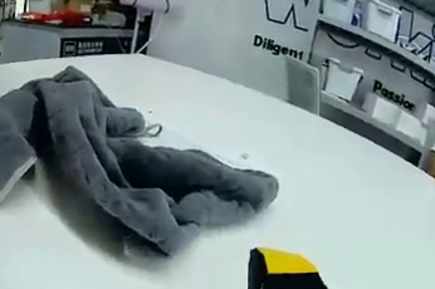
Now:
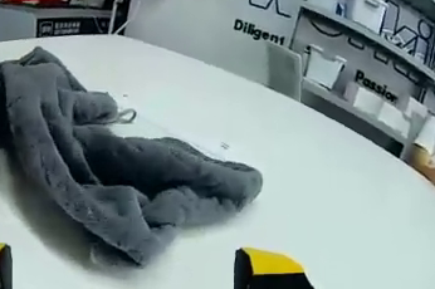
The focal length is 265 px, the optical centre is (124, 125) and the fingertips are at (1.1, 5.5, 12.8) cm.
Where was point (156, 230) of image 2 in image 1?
[183, 226]
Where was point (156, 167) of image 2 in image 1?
[181, 173]
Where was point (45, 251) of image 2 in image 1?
[80, 245]
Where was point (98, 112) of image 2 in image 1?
[128, 126]
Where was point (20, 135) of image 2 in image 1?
[62, 142]
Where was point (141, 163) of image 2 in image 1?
[168, 170]
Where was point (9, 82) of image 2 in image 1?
[48, 97]
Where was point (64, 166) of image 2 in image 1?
[102, 169]
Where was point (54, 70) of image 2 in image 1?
[87, 88]
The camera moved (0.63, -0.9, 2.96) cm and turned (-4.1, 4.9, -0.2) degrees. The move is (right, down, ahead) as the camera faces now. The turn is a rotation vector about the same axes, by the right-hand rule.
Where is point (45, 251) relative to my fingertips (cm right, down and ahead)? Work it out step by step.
Match in image 1: (80, 245)
Lens distortion: too large to triangulate
Depth by eye ≈ 18.0 cm
Right of the camera ≈ -6.0 cm
Down from the camera ≈ 9.7 cm
From the fingertips = (right, down, depth) - fingertips = (-6.0, 9.7, 18.0) - (1.1, 5.5, 12.8) = (-7.1, 4.2, 5.2) cm
Between the fingers? no
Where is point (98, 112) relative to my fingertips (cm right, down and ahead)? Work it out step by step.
Match in image 1: (128, 126)
Lens distortion: small
Corrected for the turn = (128, 126) rotated by (4.1, -4.9, 0.2) degrees = (105, 107)
Disparity in x = 105 - 98 = 7 px, too small to triangulate
Depth by eye ≈ 32.5 cm
Right of the camera = (x - centre x) * depth / focal length = (98 - 124) * 32.5 / 265 = -3.2 cm
Down from the camera = (y - centre y) * depth / focal length = (112 - 125) * 32.5 / 265 = -1.6 cm
From the fingertips = (right, down, depth) - fingertips = (-3.2, -1.6, 32.5) - (1.1, 5.5, 12.8) = (-4.3, -7.1, 19.7) cm
Between the fingers? no
